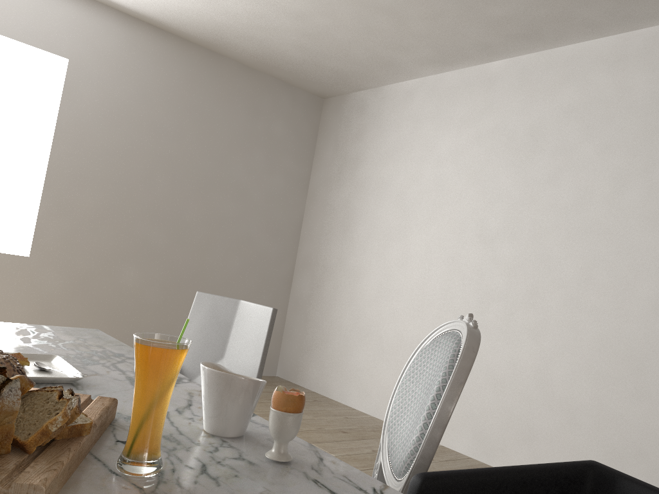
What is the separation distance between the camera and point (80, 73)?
3630 mm

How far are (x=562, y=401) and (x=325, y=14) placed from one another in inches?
97.8

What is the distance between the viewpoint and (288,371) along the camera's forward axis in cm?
462

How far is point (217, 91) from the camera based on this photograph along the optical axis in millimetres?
4246

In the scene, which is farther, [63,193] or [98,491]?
[63,193]

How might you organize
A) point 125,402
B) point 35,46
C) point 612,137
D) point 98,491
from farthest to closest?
point 35,46
point 612,137
point 125,402
point 98,491

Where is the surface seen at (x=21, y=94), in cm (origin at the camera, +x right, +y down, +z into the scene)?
(-205, -102, 379)

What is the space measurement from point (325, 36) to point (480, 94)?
104cm

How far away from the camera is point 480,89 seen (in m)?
3.61

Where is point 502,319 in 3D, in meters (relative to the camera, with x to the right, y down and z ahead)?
(0.98, 0.41, 3.22)

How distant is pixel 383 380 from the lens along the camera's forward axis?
3.83 m

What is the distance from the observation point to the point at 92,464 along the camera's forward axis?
697 millimetres

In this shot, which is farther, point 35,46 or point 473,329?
point 35,46

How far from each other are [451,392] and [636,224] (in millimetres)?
2136

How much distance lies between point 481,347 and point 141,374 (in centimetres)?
287

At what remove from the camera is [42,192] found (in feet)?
11.6

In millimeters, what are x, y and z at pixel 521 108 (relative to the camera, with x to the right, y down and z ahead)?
(1131, -816, 3359)

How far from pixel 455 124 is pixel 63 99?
2500mm

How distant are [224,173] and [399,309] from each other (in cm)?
167

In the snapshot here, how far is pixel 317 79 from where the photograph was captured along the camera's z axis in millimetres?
4425

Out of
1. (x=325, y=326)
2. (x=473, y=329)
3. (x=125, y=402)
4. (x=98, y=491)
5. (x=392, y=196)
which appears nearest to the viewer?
(x=98, y=491)

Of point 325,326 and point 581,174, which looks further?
point 325,326

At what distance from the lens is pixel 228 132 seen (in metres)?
4.32
